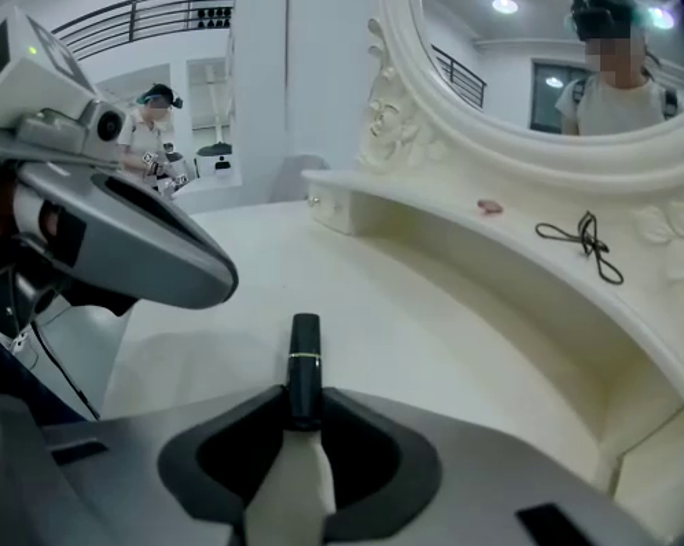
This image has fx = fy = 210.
Need to know if the slim black makeup tube near [305, 366] is further from the camera than pixel [275, 272]. -> No.
Check whether the distance from the camera to pixel [350, 376] is below 5.4 centimeters. -> No.
Which is closer to where the photo was taken from, pixel [199, 203] or pixel [306, 386]? Answer in a sentence. -> From the camera's viewpoint, the closer of pixel [199, 203] and pixel [306, 386] is pixel [306, 386].
